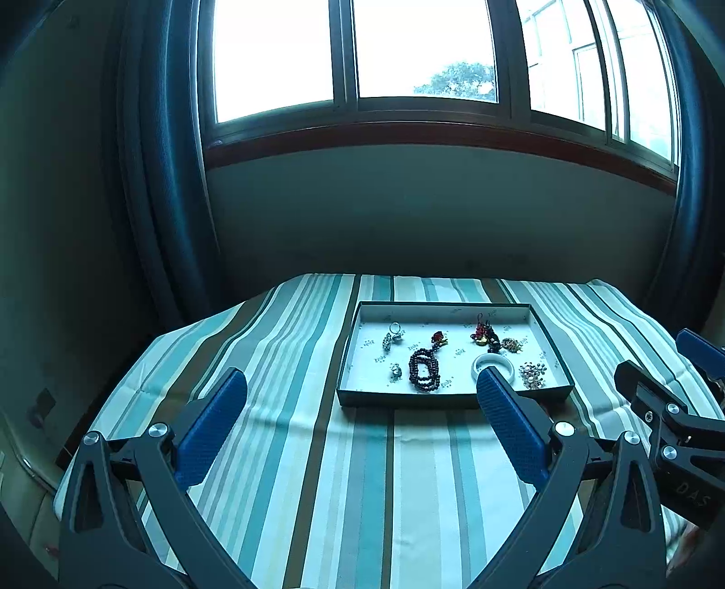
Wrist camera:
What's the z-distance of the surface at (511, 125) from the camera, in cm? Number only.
66.9
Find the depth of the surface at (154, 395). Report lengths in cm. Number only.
35.1
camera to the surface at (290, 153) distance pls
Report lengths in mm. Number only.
763
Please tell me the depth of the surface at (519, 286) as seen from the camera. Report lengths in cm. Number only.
62.6
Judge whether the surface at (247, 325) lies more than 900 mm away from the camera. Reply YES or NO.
NO
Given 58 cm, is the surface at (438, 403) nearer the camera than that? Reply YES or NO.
YES
